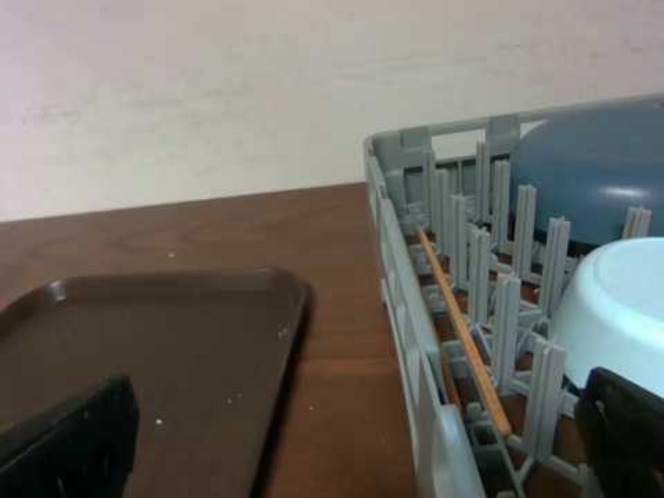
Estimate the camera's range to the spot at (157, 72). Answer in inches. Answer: 22.1 in.
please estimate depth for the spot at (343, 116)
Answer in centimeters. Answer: About 57.1 cm from the camera.
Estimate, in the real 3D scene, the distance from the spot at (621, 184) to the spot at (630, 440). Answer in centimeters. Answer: roughly 28.8 cm
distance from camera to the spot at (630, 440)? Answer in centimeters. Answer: The camera is 7.7 cm from the spot at (630, 440).
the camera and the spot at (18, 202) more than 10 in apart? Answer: yes
